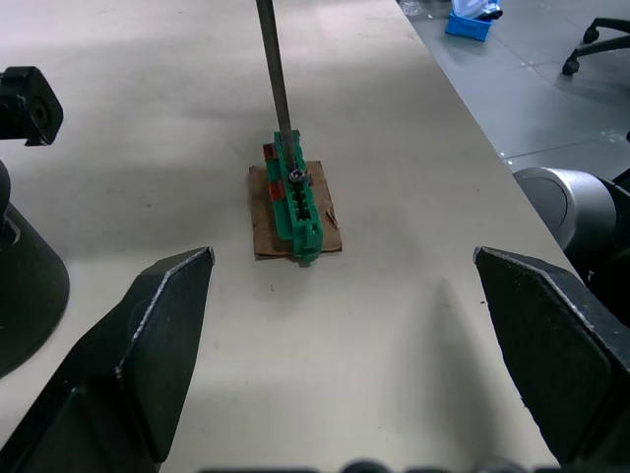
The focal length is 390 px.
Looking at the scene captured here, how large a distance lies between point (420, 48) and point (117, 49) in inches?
6.24

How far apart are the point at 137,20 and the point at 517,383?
253 mm

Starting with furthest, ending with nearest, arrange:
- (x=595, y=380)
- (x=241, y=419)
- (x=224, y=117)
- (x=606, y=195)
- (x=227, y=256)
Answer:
(x=606, y=195), (x=224, y=117), (x=227, y=256), (x=241, y=419), (x=595, y=380)

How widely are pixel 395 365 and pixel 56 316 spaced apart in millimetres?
93

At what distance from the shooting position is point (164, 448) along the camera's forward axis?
6.8 centimetres

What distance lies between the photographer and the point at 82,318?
0.110 metres

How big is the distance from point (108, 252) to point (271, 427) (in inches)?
2.93

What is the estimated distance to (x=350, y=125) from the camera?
0.528 feet

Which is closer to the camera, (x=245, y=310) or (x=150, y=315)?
(x=150, y=315)

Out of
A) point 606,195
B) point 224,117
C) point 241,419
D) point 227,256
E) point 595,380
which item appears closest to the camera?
point 595,380

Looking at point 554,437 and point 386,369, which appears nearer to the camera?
point 554,437

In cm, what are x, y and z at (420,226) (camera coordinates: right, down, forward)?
(3.6, -0.3, 13.1)

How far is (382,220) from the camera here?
0.133 metres

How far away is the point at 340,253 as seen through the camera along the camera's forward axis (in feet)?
0.408

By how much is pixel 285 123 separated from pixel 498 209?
3.15 inches

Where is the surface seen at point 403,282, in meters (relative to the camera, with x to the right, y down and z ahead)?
(0.027, 0.014, 0.119)

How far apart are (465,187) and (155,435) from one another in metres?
0.122

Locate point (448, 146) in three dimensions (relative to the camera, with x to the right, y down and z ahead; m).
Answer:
(0.053, -0.035, 0.153)

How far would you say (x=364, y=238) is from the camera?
5.05 inches

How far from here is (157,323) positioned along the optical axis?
66 mm

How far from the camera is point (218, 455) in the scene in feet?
0.296

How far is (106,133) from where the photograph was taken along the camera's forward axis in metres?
0.161
